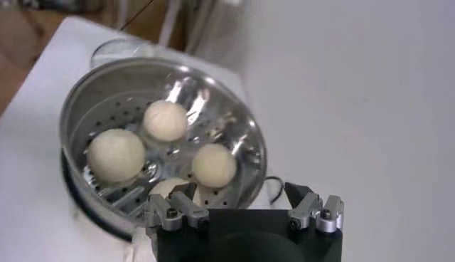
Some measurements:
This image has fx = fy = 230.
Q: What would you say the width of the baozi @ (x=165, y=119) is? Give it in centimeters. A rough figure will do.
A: 7
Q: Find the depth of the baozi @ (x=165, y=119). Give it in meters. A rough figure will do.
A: 0.38
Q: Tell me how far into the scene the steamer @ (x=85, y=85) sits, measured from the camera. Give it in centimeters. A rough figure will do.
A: 32
